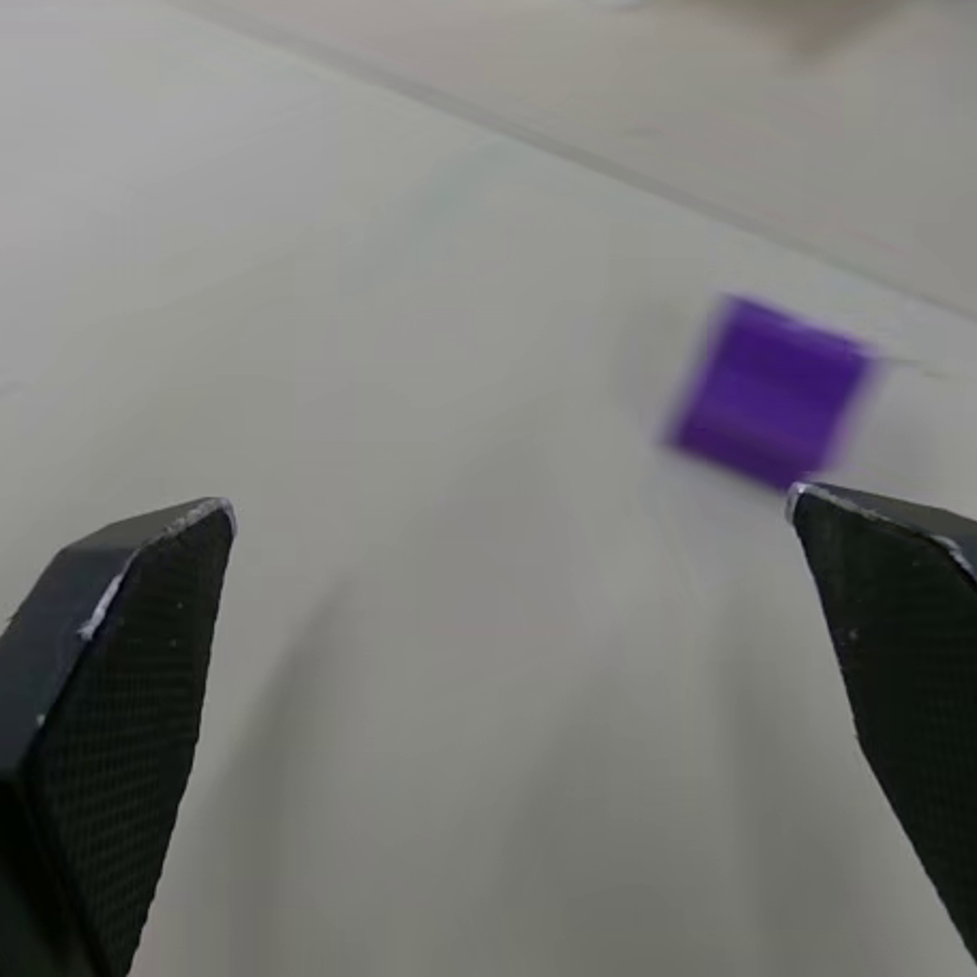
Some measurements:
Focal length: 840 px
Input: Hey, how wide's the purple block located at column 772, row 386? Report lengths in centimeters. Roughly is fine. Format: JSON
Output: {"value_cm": 3}
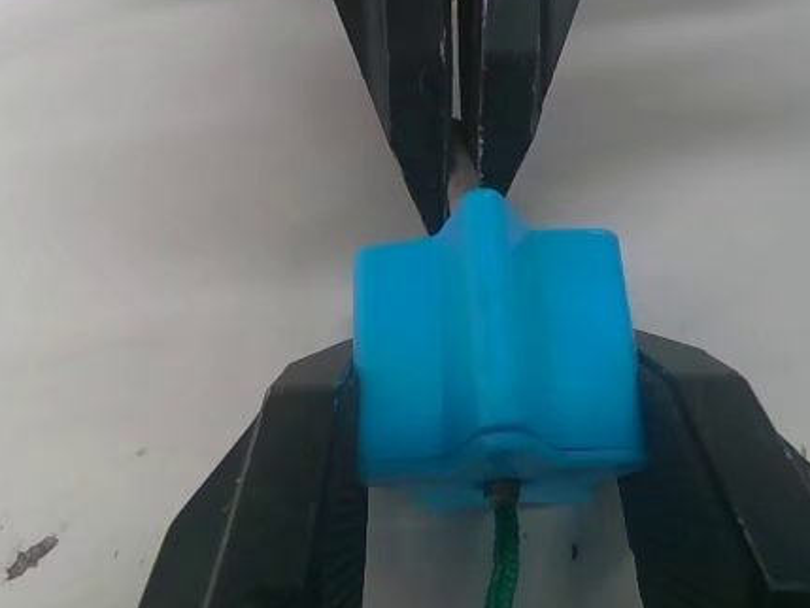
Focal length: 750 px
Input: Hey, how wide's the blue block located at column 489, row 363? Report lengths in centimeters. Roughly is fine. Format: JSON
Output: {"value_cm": 3}
